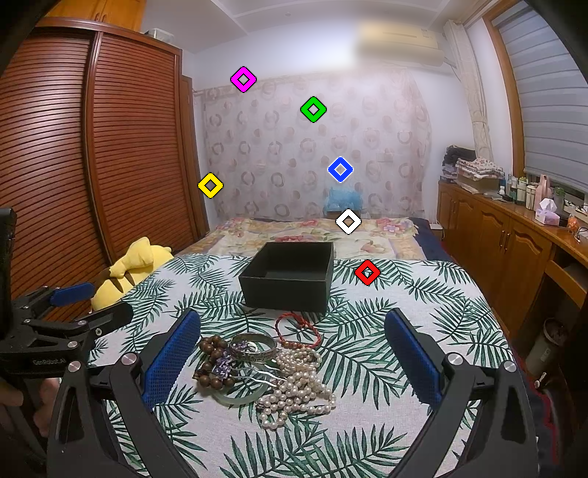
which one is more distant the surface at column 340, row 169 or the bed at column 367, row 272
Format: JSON {"value": "surface at column 340, row 169"}
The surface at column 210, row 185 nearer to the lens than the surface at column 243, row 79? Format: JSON {"value": false}
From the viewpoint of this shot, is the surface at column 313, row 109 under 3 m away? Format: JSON {"value": true}
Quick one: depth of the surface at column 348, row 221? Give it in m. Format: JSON {"value_m": 1.52}
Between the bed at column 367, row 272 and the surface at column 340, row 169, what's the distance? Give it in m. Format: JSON {"value_m": 1.87}
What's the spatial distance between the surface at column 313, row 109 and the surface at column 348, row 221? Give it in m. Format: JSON {"value_m": 1.19}
